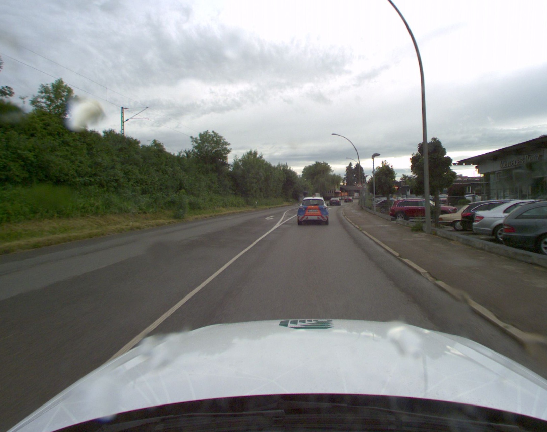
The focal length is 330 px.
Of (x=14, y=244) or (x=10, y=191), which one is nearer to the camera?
(x=14, y=244)

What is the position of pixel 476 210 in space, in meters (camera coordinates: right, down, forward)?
(7.45, -0.19, 11.26)

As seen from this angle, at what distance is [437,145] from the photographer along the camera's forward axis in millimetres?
17049

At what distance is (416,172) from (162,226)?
14.2 meters

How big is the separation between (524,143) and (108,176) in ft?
88.9

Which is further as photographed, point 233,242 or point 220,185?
point 220,185

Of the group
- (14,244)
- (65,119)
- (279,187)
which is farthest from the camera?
(279,187)

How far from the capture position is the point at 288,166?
75720mm

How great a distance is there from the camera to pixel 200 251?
9179 mm

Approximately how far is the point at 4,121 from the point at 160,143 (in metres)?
14.0

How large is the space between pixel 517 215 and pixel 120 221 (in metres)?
17.0

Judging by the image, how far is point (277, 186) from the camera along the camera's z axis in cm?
6539

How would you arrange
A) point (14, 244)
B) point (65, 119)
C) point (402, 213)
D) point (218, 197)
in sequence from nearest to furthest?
1. point (14, 244)
2. point (65, 119)
3. point (402, 213)
4. point (218, 197)

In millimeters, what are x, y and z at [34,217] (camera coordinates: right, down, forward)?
(-8884, 13, 13098)

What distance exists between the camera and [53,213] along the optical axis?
13.9m

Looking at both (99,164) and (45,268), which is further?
(99,164)

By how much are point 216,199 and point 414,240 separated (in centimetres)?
2654

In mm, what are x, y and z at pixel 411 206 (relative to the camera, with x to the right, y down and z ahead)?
(9854, -709, 22242)

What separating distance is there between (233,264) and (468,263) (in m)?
4.99

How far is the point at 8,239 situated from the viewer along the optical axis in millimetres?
11246

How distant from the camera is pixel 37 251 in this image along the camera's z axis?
32.4 ft

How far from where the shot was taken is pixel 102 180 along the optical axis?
18525 millimetres

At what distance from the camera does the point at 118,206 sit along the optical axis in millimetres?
18203
